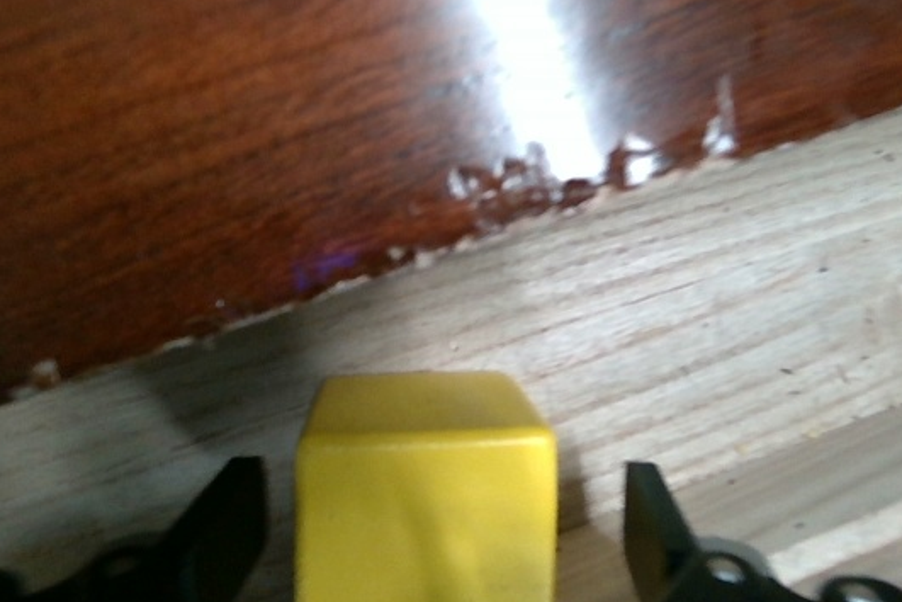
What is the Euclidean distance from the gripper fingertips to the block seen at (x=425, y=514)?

51 mm

